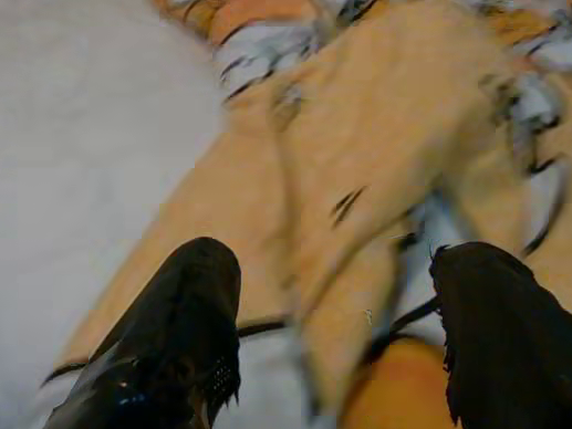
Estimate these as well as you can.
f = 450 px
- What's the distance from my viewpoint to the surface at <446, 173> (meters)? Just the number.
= 0.263
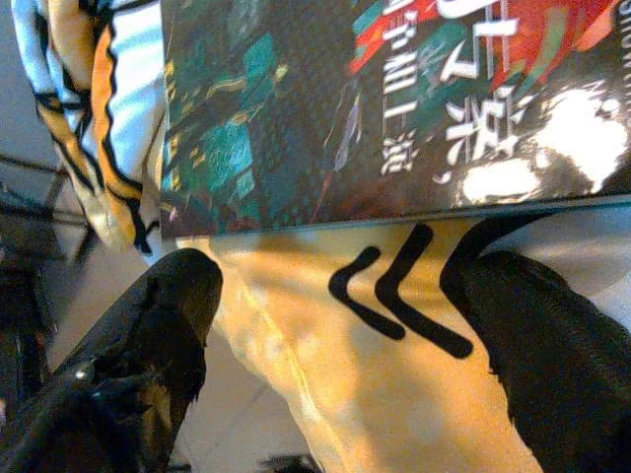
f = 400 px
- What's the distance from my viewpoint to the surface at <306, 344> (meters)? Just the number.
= 0.153
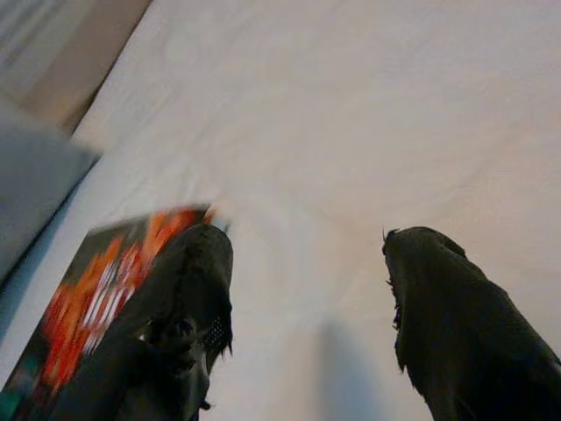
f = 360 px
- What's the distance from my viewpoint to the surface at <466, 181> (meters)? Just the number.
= 0.169
